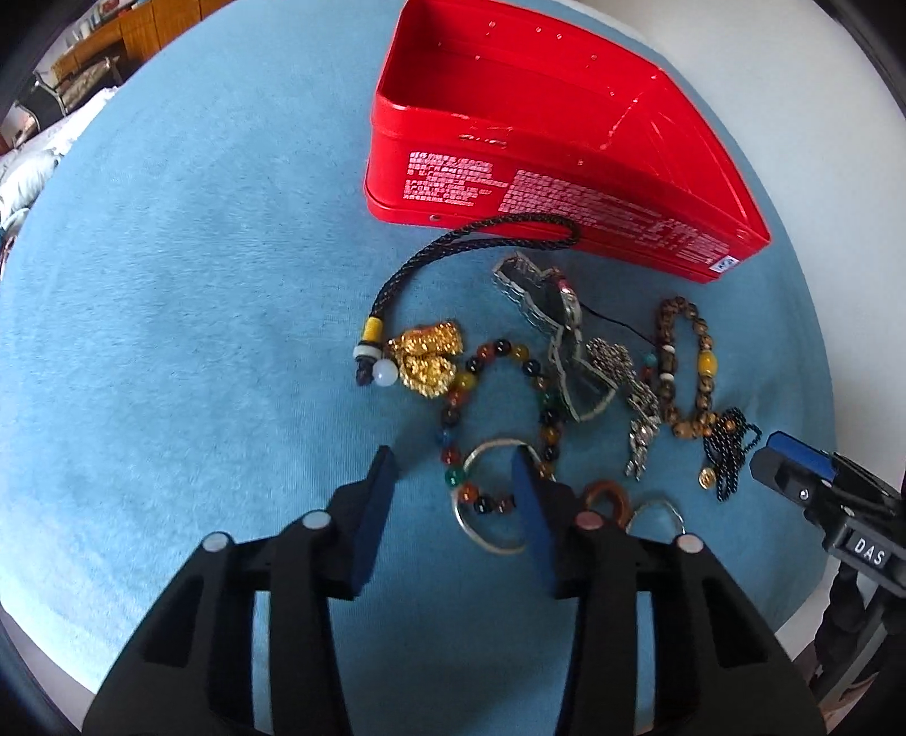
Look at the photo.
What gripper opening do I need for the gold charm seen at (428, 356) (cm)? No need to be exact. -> Looks like 3 cm.
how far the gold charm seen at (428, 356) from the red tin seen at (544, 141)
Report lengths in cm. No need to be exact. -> Best guess: 10 cm.
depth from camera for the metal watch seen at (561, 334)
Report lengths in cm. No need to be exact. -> Maybe 14 cm.
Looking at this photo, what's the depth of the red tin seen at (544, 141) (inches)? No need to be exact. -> Close to 4 in.
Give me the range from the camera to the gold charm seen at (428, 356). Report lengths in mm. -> The depth is 139 mm.
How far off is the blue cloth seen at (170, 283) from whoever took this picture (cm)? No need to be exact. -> 12 cm from the camera.
